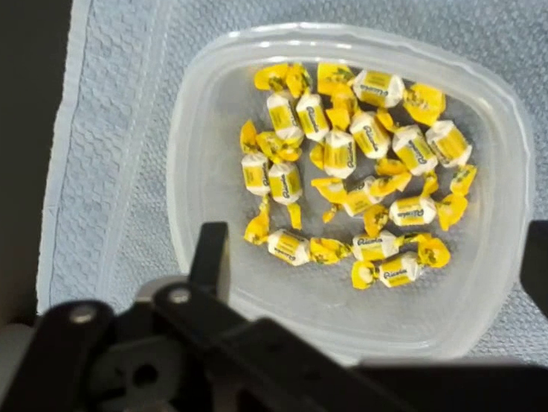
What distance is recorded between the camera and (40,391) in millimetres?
89

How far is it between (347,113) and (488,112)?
69 millimetres

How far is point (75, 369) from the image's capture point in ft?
0.306

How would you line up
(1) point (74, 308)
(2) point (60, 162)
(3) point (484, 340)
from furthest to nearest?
(2) point (60, 162)
(3) point (484, 340)
(1) point (74, 308)

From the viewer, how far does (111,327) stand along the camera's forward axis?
0.109 m

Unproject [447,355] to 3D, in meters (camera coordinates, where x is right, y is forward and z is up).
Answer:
(0.104, 0.328, -0.089)

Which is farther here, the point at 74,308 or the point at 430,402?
the point at 74,308

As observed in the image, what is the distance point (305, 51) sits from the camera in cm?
28.6

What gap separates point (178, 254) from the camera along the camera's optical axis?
0.368 meters

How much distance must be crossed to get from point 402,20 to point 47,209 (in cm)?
28.7

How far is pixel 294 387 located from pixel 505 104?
225 mm

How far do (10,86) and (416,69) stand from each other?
274 millimetres

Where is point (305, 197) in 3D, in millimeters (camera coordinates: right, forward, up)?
(19, 322, 5)

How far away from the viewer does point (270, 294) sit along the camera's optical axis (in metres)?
0.363

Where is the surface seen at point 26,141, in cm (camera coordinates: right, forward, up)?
(-17.6, 39.0, 4.6)

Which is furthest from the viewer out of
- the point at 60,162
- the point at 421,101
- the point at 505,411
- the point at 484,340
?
the point at 60,162

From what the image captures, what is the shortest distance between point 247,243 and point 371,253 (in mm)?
84

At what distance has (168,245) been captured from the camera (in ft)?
1.247

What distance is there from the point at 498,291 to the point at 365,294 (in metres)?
0.076

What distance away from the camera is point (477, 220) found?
28.9 cm

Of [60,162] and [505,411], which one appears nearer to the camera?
[505,411]

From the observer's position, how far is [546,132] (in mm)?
263
